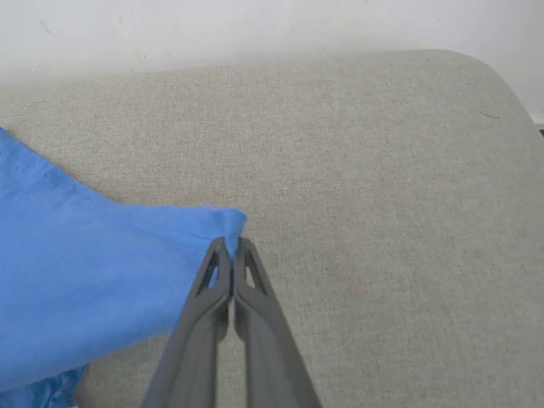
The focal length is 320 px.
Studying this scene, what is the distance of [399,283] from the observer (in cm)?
24.9

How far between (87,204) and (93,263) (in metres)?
0.06

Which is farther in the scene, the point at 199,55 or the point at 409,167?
the point at 199,55

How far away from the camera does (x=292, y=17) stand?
44.8cm

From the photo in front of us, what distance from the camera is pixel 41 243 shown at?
0.740 feet

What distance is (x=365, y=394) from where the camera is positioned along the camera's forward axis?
21.6cm

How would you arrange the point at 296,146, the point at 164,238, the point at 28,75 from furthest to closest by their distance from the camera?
1. the point at 28,75
2. the point at 296,146
3. the point at 164,238

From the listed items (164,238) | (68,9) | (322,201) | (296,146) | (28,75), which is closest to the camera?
(164,238)

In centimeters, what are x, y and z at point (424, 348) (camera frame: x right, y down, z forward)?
(10.5, 10.1, 23.1)

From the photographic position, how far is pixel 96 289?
20.5 cm

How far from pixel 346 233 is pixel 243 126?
0.14m

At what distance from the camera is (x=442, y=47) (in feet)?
1.73

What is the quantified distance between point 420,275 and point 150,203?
0.22m

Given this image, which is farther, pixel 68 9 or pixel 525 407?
pixel 68 9

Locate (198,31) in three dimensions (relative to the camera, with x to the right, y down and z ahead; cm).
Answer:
(-10.6, -24.9, 44.3)

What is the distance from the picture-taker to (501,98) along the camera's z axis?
1.222 ft

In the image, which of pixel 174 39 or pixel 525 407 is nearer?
pixel 525 407

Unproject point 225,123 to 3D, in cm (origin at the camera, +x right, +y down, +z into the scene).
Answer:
(-4.7, -8.1, 31.5)

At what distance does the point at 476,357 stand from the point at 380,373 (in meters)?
0.07

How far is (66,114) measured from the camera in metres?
0.32

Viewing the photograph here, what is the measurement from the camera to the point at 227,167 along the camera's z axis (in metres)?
0.29

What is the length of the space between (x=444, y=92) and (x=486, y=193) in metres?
0.13

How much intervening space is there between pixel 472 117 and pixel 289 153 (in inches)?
7.85
